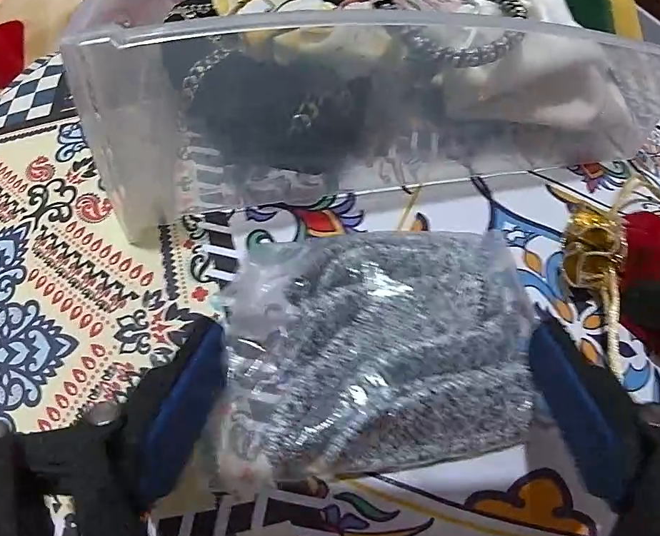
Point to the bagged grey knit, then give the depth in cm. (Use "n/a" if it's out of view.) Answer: (381, 361), 10.3 centimeters
